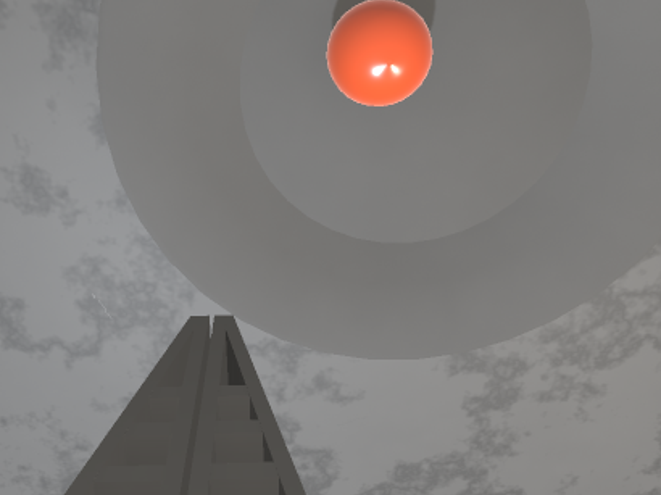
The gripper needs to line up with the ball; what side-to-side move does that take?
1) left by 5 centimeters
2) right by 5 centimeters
2) right by 5 centimeters
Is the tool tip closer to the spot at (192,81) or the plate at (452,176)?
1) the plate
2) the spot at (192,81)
2) the spot at (192,81)
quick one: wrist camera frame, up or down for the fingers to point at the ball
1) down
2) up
2) up
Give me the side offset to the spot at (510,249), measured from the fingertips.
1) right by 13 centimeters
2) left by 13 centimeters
1) right by 13 centimeters
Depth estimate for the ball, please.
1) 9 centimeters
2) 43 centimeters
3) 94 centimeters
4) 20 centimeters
4) 20 centimeters
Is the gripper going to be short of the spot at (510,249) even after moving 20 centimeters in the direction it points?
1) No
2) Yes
1) No
